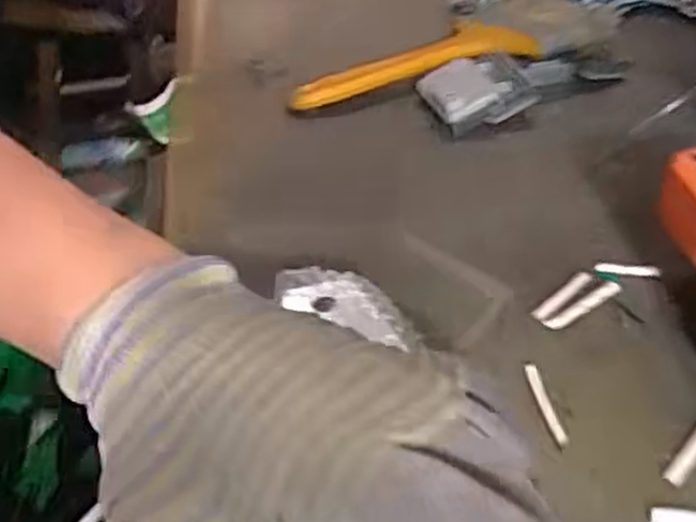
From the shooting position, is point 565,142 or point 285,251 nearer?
point 285,251

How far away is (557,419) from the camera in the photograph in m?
0.307

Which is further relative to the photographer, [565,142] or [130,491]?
[565,142]

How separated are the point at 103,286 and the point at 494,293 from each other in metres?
0.161

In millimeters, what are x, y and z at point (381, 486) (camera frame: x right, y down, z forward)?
(9, 53, 204)

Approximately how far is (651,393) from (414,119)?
205mm

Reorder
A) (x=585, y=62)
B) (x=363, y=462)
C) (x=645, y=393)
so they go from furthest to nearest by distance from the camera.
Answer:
(x=585, y=62)
(x=645, y=393)
(x=363, y=462)

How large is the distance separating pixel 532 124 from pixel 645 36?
15.7 centimetres

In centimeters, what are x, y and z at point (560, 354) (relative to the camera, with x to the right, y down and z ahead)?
(8.8, 3.8, 33.3)

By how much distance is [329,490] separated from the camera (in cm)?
20.6

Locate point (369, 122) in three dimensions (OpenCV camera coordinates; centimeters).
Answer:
(1.3, -7.7, 44.6)

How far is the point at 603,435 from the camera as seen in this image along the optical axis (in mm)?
302

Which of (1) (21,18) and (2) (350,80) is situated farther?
(1) (21,18)

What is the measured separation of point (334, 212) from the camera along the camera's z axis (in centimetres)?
38.4

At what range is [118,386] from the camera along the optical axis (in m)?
0.256

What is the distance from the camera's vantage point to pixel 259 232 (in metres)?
0.374

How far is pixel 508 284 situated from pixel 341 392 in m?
0.149

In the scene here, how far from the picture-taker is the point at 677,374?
32.0 centimetres

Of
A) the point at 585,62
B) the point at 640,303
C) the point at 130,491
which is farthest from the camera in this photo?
the point at 585,62

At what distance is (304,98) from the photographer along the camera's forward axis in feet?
1.445

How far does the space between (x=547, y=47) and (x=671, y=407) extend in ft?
0.775

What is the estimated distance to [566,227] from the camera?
37.8 cm

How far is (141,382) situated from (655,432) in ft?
0.600
